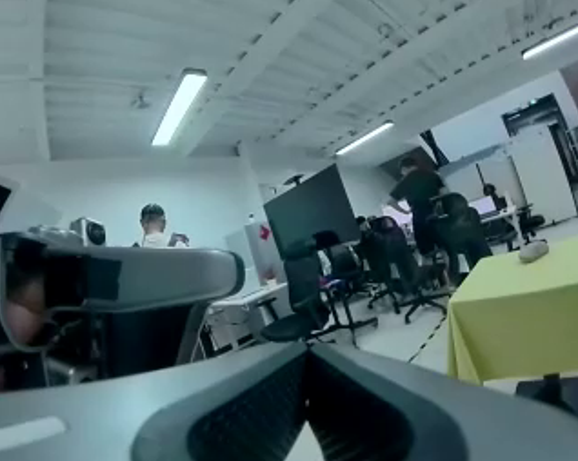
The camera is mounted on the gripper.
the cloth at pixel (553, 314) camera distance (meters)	0.6
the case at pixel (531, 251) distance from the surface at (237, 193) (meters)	3.7
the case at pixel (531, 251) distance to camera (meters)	0.9
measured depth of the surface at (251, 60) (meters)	2.2
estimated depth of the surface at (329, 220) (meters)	2.6
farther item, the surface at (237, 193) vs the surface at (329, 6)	surface at (237, 193)
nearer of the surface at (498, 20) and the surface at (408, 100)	surface at (498, 20)
